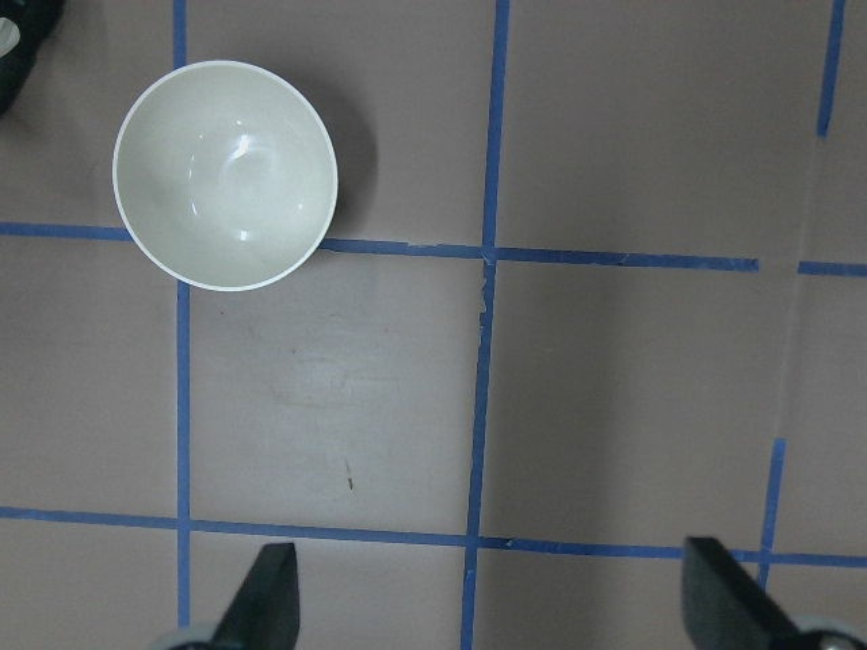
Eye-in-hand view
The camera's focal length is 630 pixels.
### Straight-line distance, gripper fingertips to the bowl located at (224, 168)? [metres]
0.407m

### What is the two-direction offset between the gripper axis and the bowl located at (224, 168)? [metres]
0.178m to the left, then 0.142m up

